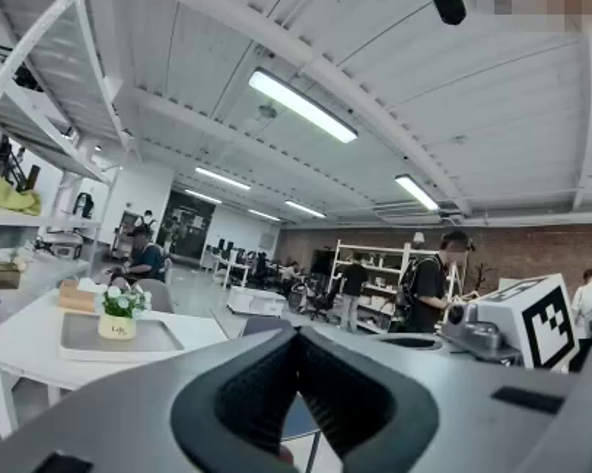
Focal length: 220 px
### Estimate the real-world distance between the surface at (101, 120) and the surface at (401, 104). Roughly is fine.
282 cm

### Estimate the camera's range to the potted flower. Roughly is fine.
58 cm

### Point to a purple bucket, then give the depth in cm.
Purple bucket not visible

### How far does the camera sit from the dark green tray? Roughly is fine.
Not found

